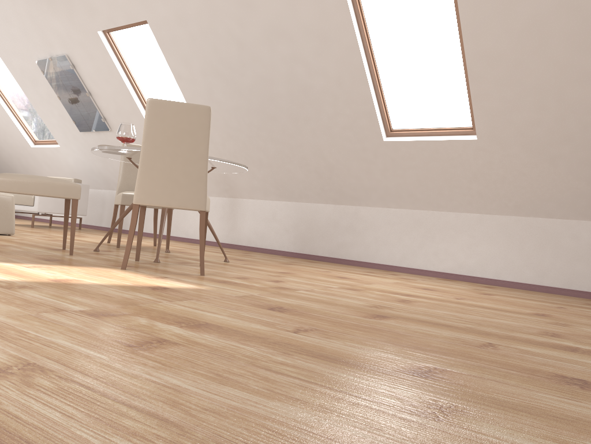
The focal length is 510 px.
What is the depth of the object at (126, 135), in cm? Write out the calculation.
Edges: (125, 122), (125, 145)
True size ≈ 16.1 cm
Size in pixels = 145 − 122 = 23 px
Distance = focal length × true size / size in pixels = 510 × 16.1 / 23 = 357.0 cm
